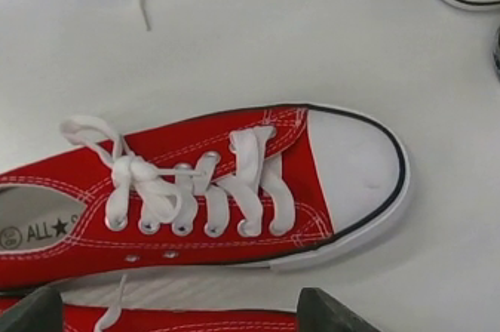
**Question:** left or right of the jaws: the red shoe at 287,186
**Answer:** right

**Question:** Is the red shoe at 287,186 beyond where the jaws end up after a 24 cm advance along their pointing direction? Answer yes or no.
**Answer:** no

